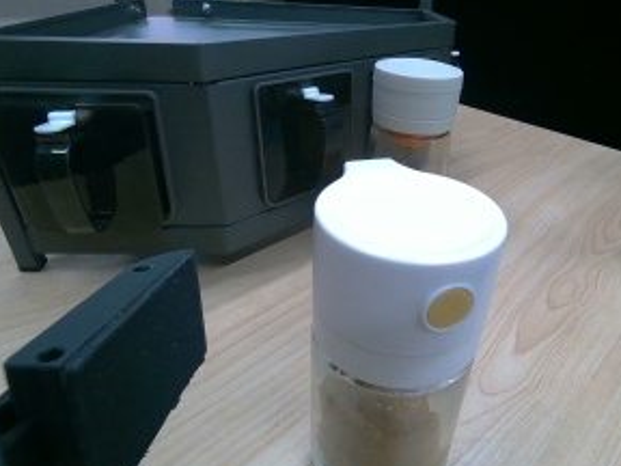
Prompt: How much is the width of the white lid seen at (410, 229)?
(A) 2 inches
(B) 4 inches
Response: (A)

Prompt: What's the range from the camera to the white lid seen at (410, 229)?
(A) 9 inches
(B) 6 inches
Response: (B)

